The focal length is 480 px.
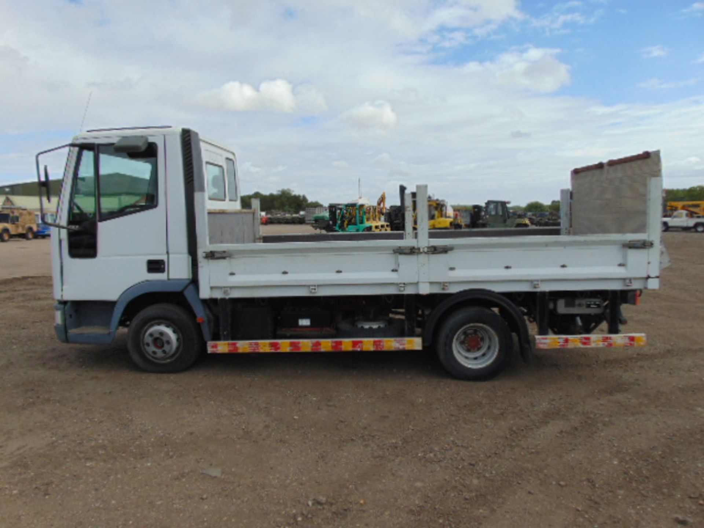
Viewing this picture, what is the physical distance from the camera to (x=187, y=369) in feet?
18.6

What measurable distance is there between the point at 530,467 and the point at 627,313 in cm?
635

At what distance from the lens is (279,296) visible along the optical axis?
528 cm

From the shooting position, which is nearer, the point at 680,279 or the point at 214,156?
the point at 214,156

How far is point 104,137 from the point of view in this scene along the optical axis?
5.29m

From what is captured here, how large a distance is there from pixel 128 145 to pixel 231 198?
160 cm

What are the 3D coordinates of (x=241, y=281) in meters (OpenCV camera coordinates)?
(-1.20, 0.19, 5.23)

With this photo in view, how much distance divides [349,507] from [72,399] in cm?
338

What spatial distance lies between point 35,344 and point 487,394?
251 inches

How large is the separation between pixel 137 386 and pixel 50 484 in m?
1.87

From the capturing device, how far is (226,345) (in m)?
5.36

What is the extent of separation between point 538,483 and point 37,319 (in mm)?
8974

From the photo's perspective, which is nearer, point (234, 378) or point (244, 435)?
point (244, 435)

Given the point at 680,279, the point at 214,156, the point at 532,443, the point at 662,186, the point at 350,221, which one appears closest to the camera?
the point at 532,443

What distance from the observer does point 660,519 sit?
2.94m

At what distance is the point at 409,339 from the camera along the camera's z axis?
5254mm

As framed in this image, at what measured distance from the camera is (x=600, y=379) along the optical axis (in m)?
5.34

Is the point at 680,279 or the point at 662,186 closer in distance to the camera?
the point at 662,186

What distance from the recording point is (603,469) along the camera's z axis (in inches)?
139

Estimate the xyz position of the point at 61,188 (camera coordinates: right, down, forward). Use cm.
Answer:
(-317, -82, 528)

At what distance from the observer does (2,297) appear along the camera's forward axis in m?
11.4

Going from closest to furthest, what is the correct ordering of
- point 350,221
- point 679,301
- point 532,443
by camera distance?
point 532,443, point 679,301, point 350,221

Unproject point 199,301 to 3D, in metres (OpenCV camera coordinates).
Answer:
(-1.69, 0.41, 5.38)
